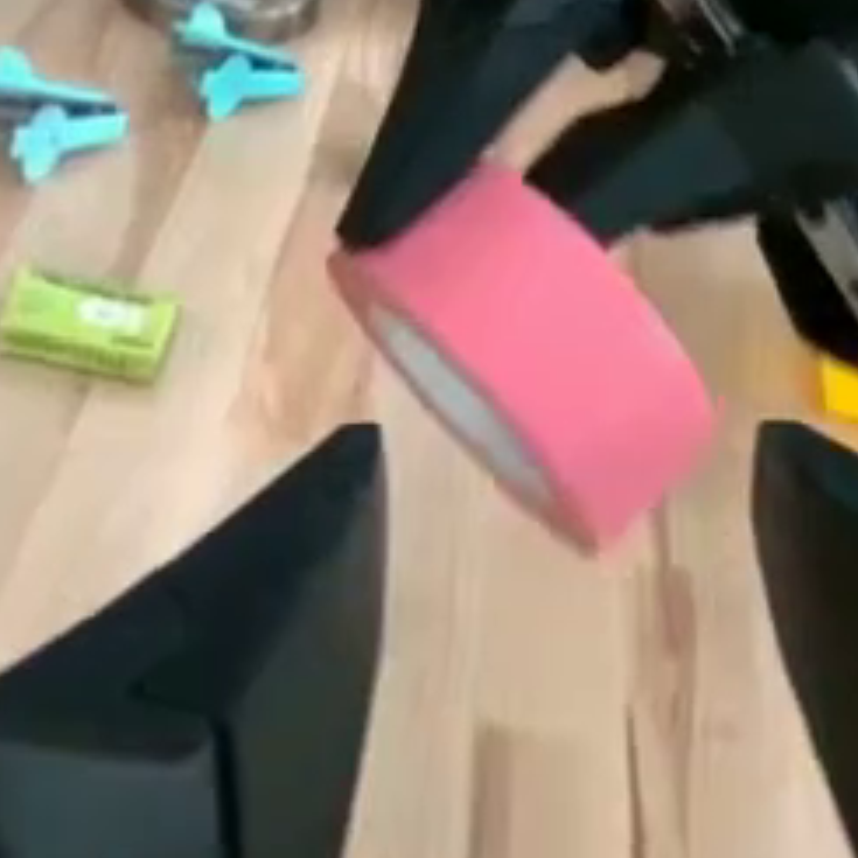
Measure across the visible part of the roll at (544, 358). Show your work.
Real size: about 5.0 cm
Edge pixels: (413, 227), (671, 485)
Apparent size = sqrt((671 - 413)^2 + (485 - 227)^2) = 365 px
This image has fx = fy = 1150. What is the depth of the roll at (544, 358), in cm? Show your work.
Depth = focal length * real size / apparent size = 1150 * 5.0 / 365 = 15.8 cm
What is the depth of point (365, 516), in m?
0.088
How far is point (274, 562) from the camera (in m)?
0.075
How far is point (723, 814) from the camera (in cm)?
30.6
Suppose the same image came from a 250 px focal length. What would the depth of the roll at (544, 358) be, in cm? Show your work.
Depth = focal length * real size / apparent size = 250 * 5.0 / 365 = 3.4 cm
